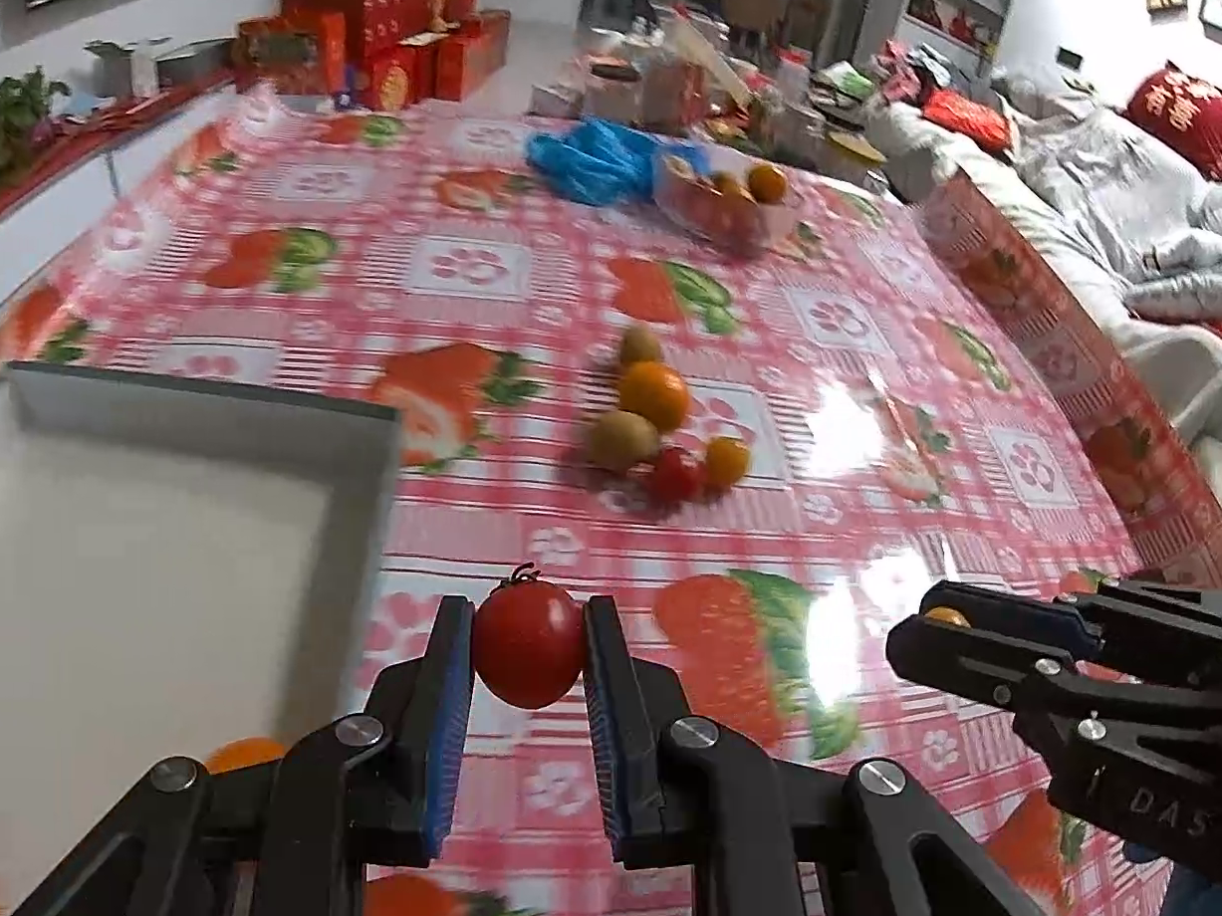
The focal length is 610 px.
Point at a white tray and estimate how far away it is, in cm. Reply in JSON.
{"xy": [137, 569], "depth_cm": 20.1}
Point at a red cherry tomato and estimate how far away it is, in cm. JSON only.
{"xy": [531, 622], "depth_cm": 11.0}
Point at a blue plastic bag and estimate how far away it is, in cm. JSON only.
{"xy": [603, 164], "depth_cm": 45.0}
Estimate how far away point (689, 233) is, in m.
0.445
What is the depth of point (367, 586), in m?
0.183
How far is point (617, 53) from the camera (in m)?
1.194
